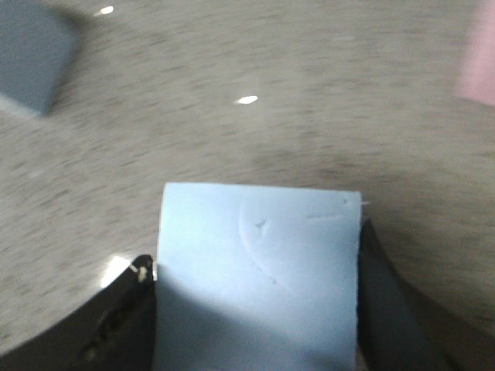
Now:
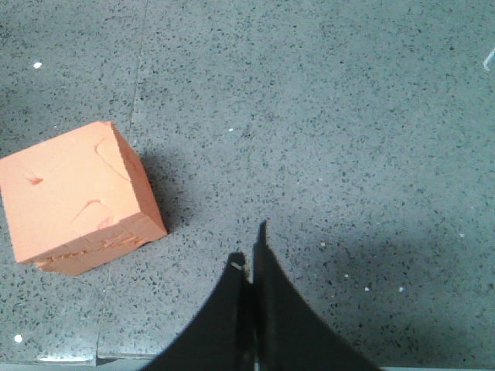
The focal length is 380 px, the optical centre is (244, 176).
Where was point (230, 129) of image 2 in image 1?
out of view
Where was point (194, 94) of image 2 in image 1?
out of view
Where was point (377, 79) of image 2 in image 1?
out of view
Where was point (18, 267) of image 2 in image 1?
out of view
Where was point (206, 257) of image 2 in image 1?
out of view
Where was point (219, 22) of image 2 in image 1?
out of view
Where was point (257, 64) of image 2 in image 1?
out of view
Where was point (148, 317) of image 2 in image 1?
out of view
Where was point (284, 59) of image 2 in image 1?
out of view
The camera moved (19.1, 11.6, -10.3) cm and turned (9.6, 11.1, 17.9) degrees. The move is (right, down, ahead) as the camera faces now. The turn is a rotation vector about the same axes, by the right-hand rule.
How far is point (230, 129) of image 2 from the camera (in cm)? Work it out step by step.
In image 1: out of view, so can't triangulate
Depth ~ 27.4 cm
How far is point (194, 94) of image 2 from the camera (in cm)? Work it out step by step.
In image 1: out of view, so can't triangulate
Depth ~ 28.5 cm
